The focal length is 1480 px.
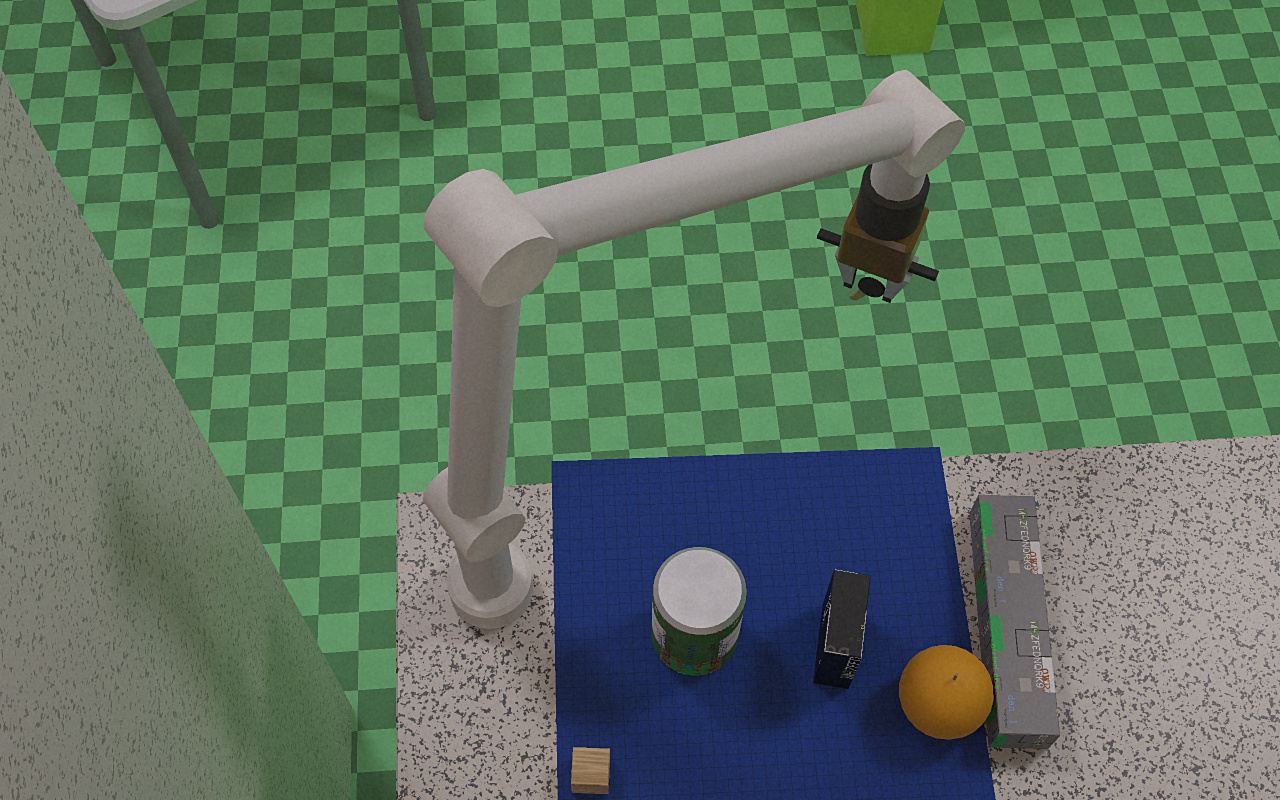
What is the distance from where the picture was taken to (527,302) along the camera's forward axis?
2.19m

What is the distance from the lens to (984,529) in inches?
50.11

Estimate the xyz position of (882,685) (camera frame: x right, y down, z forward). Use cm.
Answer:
(20.4, 24.1, 124.8)

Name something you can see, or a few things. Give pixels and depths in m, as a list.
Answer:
- key (868, 288): 1.318 m

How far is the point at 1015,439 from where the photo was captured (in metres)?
2.09

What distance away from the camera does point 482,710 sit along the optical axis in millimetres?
1235

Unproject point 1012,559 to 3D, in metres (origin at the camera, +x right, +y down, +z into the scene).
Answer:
(0.317, 0.136, 1.260)

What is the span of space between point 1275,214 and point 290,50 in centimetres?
158.0

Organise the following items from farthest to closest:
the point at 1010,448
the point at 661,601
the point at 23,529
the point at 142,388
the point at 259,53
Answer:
1. the point at 259,53
2. the point at 1010,448
3. the point at 661,601
4. the point at 142,388
5. the point at 23,529

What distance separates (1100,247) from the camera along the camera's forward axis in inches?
88.44

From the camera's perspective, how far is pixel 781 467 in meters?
1.34

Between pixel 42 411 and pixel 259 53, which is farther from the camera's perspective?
pixel 259 53

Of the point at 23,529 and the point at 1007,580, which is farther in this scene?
the point at 1007,580

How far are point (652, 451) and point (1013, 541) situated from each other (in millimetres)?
863

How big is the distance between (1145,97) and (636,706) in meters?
1.59

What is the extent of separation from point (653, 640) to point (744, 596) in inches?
4.49

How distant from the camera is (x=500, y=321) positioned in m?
0.90

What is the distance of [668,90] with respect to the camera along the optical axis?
7.826 feet
